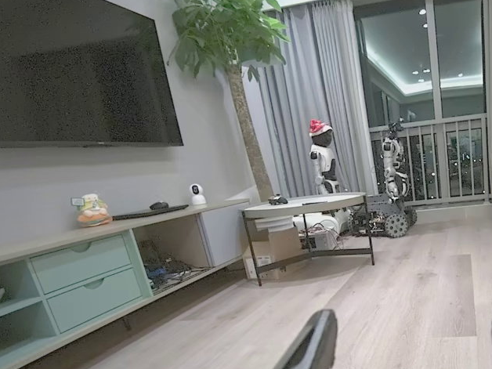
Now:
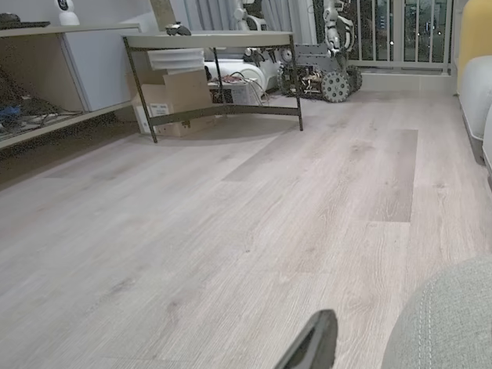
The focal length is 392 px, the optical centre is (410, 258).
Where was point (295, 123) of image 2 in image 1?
[368, 259]
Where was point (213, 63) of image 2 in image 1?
[300, 218]
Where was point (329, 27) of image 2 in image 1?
[389, 181]
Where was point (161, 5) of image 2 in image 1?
[263, 182]
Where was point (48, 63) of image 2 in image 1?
[186, 234]
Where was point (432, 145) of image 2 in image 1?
[485, 266]
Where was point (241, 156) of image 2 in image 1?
[330, 291]
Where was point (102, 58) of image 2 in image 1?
[224, 225]
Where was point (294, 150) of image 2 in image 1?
[370, 282]
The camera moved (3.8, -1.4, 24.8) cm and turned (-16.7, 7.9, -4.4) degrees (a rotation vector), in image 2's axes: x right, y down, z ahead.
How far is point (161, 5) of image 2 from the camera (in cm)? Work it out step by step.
In image 1: (263, 182)
Lens distortion: too large to triangulate
Estimated depth ≈ 224.9 cm
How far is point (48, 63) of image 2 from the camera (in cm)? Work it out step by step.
In image 1: (186, 234)
Lens distortion: too large to triangulate
Estimated depth ≈ 157.9 cm
